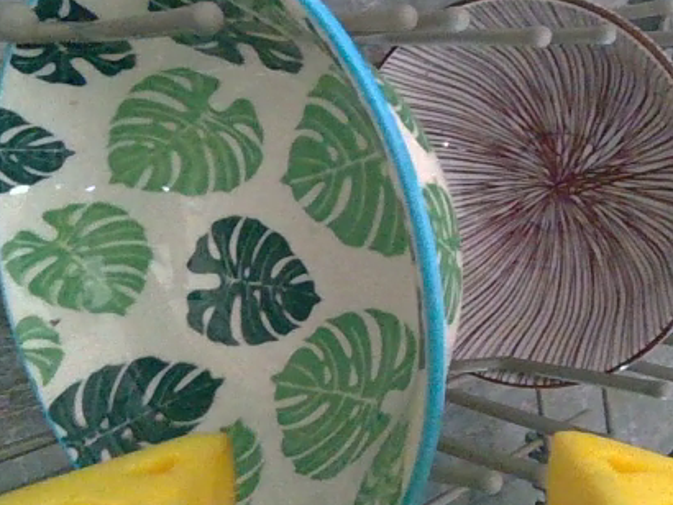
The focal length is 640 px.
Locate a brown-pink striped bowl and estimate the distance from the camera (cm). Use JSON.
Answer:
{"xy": [573, 177], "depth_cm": 20.6}

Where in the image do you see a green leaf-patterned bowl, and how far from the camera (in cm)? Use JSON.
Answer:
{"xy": [228, 245], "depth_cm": 16.5}

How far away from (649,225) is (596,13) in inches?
2.37

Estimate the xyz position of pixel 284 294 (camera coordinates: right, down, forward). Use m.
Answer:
(-0.012, 0.010, 0.159)

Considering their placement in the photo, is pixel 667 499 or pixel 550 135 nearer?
pixel 667 499

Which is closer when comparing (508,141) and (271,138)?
(271,138)

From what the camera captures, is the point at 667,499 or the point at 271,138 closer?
the point at 667,499

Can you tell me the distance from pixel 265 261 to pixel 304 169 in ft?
0.087

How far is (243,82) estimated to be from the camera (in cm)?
14.3

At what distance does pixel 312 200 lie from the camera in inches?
5.92

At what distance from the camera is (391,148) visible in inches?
3.23

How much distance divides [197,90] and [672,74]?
0.114m

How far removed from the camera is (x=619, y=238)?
185 millimetres

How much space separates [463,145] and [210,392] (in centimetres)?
11.8

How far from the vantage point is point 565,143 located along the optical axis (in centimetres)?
20.4

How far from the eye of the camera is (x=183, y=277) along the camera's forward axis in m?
0.169

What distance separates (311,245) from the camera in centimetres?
15.4

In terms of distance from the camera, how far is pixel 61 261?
0.160m

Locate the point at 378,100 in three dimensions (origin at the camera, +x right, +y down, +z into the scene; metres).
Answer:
(0.006, -0.020, 0.083)
